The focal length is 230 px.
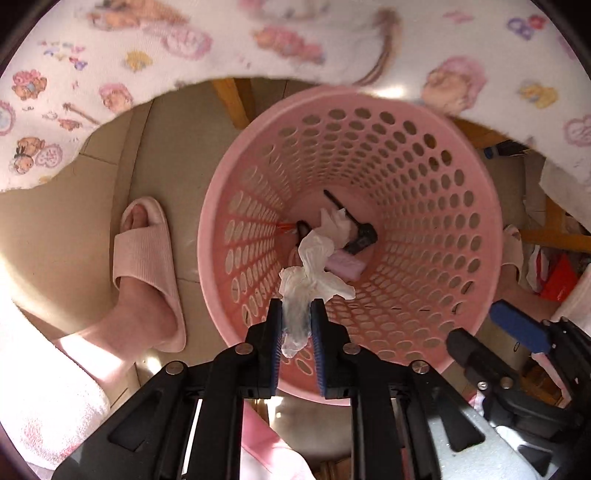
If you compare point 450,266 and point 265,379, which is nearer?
point 265,379

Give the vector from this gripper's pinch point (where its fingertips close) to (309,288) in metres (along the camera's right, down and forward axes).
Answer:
(0.011, -0.007, 0.016)

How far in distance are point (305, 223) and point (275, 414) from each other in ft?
1.31

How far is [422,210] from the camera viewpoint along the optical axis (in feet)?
0.77

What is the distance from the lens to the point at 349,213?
344mm

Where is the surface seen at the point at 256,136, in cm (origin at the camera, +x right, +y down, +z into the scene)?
(-2.2, -6.7, 12.5)

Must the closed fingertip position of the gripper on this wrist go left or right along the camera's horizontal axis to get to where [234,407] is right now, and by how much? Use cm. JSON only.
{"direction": "left", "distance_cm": 1.6}

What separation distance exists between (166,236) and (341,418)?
1.666 feet

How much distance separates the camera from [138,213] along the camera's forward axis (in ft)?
0.99

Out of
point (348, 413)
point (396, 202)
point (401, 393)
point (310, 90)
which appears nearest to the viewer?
point (401, 393)

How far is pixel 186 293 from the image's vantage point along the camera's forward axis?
0.35m

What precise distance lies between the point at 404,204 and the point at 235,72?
25.3cm

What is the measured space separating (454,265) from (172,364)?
0.810ft

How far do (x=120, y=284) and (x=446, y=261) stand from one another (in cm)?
43.2

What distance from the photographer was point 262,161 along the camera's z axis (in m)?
0.16

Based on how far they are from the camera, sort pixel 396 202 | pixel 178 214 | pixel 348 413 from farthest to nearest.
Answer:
pixel 348 413 > pixel 178 214 > pixel 396 202

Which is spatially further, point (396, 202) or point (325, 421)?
point (325, 421)

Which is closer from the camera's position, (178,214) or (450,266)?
(450,266)

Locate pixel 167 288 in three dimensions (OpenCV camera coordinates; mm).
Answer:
(-201, 66, 316)

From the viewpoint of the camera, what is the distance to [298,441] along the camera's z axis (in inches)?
15.56

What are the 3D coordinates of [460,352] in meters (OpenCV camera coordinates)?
(0.088, 0.056, 0.086)

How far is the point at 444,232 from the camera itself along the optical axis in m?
0.21

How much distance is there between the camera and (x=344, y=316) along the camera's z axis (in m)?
0.28

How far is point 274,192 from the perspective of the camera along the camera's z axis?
0.777 ft

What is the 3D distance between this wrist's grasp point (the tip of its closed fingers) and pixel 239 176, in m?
0.09

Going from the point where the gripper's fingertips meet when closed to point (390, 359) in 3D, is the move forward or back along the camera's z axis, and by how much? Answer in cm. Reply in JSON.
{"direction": "forward", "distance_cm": 5.2}

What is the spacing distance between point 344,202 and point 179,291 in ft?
1.02
